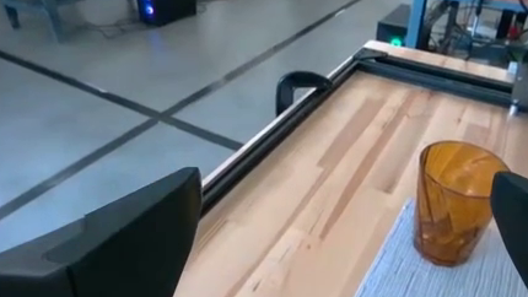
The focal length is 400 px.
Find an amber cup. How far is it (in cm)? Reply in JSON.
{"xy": [454, 203], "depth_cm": 38.2}
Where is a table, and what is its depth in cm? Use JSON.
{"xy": [402, 156], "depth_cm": 61.3}
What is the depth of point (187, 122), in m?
2.286
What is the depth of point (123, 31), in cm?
340.7
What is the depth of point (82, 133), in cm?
214.2
